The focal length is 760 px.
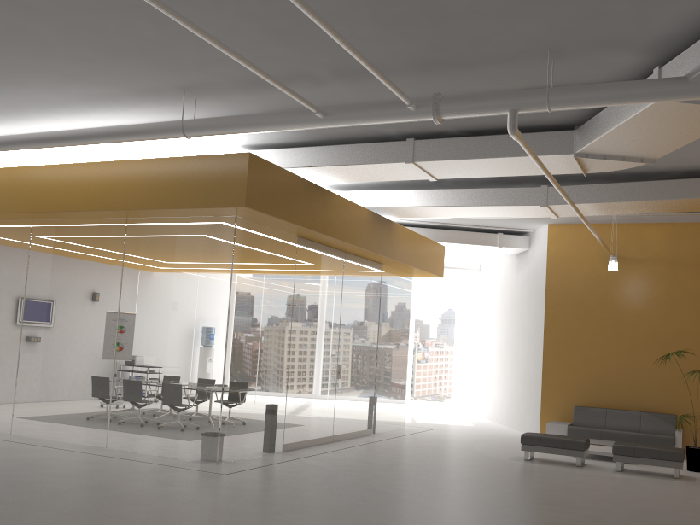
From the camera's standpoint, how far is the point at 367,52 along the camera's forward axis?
24.4 ft

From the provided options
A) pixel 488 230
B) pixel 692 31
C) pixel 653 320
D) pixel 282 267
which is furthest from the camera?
pixel 488 230

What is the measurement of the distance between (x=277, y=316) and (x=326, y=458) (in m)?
2.19

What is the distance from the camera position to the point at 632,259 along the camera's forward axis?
50.1 ft

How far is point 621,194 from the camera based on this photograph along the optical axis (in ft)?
37.1

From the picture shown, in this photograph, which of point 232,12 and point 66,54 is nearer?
point 232,12

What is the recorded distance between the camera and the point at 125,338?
10.7 m

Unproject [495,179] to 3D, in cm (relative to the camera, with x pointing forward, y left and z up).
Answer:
(1239, -237, 135)

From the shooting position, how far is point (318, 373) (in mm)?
12387

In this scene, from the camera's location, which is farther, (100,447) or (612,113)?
(100,447)

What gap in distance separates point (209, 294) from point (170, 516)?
387 cm

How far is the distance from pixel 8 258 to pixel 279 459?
17.6 ft

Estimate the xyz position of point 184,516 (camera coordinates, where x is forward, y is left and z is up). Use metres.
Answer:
(6.85, 1.51, -2.31)

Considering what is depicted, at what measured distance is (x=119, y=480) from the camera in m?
8.34

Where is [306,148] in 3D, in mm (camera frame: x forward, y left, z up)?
(10721, 620, 1611)

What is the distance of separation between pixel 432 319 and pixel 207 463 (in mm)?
14704

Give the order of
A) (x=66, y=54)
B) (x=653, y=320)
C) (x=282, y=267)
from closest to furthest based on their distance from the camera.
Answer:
1. (x=66, y=54)
2. (x=282, y=267)
3. (x=653, y=320)

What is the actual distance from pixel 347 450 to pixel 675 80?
759 centimetres

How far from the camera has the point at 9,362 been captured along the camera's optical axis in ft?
37.9

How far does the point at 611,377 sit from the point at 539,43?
987 centimetres

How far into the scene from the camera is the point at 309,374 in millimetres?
12092

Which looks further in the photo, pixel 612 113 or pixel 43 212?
pixel 43 212

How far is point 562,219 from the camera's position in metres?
15.5
